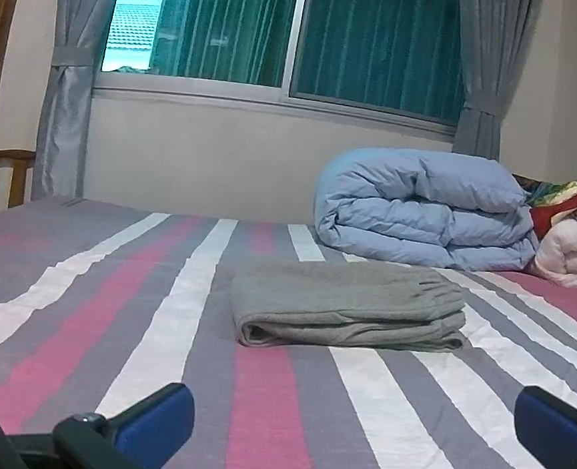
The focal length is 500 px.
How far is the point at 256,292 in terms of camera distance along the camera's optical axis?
58.9cm

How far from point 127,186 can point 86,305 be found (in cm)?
137.9

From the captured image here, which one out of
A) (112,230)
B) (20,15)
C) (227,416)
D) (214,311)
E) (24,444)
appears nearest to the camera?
(24,444)

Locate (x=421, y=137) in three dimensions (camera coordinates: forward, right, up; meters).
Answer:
(2.025, 0.550, 0.417)

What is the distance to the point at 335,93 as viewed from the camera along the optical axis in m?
1.988

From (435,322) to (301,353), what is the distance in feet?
0.589

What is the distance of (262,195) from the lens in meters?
1.934

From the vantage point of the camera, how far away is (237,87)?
190.6 cm

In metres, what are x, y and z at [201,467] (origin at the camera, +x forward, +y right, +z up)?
(0.278, -0.057, -0.141)

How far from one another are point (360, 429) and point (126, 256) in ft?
1.935

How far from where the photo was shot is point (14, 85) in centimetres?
171.8

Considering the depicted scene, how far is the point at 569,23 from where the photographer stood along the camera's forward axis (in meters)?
1.883

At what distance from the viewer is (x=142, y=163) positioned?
1855 millimetres

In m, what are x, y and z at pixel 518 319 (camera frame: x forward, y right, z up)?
(0.709, 0.357, -0.131)

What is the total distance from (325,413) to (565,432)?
0.967ft

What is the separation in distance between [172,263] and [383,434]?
1.782ft

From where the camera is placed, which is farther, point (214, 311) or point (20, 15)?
point (20, 15)

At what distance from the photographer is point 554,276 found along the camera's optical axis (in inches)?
42.80

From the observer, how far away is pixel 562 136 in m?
1.924

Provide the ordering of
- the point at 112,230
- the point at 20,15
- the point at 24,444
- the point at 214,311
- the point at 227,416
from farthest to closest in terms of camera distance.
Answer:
the point at 20,15, the point at 112,230, the point at 214,311, the point at 227,416, the point at 24,444

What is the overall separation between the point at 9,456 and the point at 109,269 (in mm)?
695

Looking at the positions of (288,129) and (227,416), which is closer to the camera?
(227,416)

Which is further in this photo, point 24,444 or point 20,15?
point 20,15
